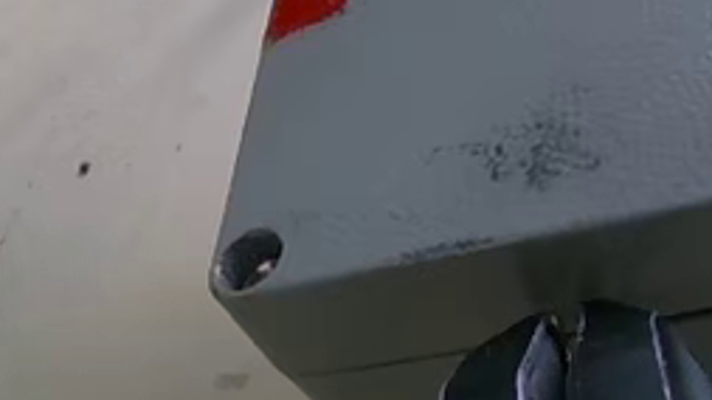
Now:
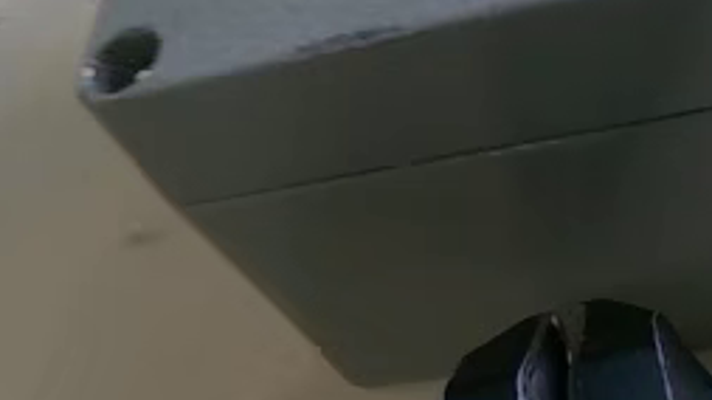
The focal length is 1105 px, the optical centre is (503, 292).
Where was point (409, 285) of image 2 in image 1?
out of view
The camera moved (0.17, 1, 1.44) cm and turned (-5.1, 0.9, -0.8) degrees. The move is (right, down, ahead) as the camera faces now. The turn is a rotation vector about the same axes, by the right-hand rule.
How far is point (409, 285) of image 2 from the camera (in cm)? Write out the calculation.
Match in image 1: out of view, so can't triangulate
Estimated depth ≈ 10.8 cm
